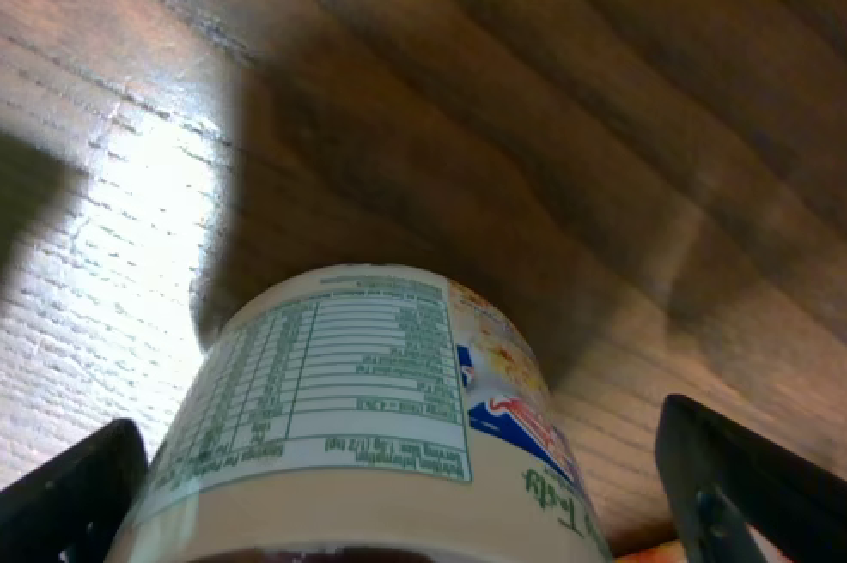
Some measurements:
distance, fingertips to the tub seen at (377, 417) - 1.3 in
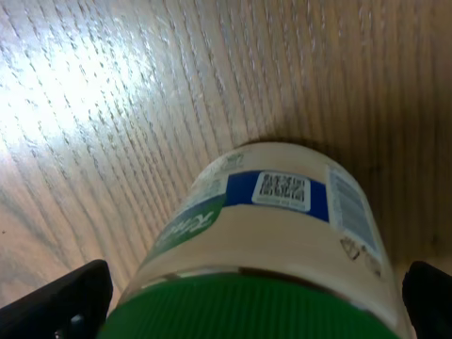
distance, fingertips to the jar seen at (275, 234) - 1.5 in
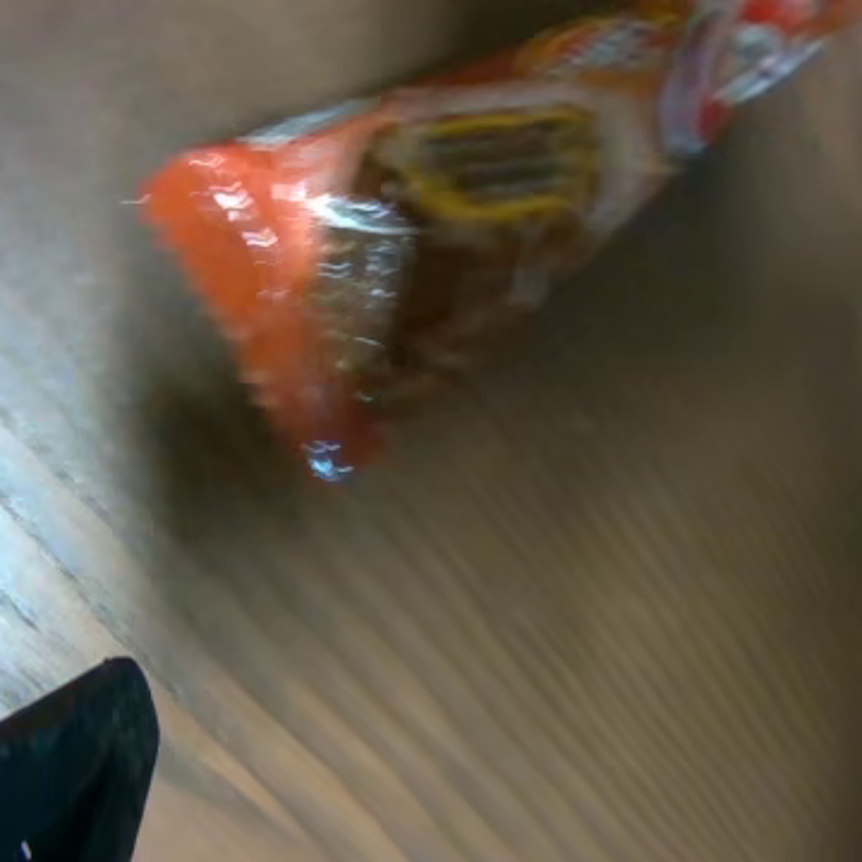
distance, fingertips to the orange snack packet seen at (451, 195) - 2.9 in
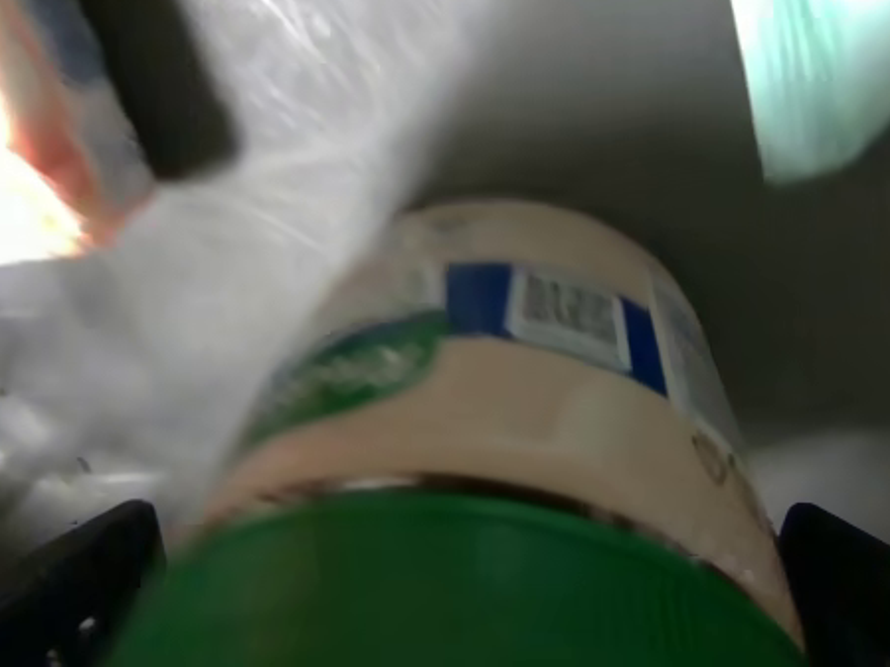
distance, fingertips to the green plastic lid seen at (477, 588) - 1.9 in
